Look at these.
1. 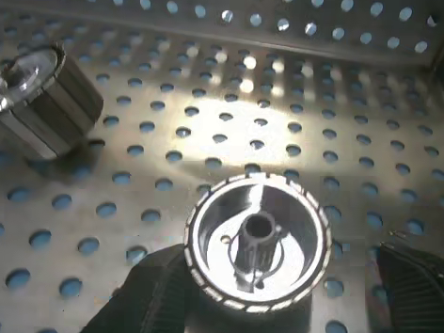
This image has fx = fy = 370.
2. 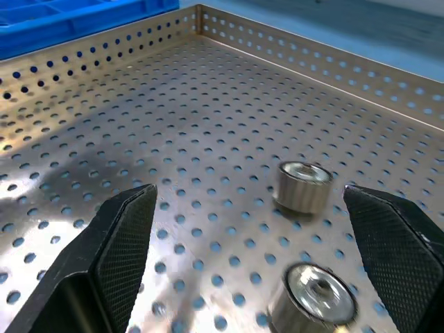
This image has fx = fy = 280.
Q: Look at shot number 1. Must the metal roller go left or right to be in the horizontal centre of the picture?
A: right
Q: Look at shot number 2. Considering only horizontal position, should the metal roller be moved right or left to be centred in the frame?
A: left
